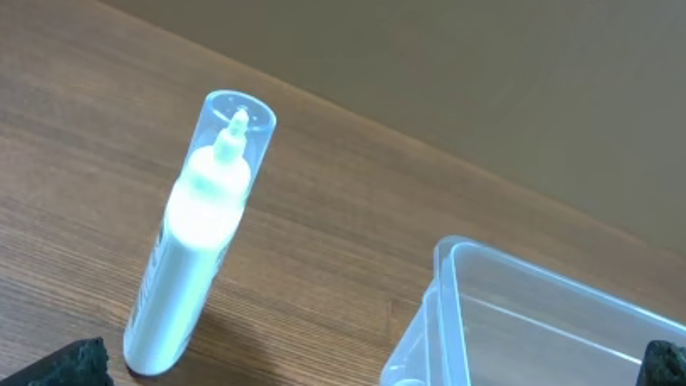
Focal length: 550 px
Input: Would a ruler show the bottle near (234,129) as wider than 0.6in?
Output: Yes.
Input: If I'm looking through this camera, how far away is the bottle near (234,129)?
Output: 22.2cm.
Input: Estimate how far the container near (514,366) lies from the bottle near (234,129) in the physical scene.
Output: 20.8cm.
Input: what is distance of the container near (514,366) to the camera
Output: 31.3cm.
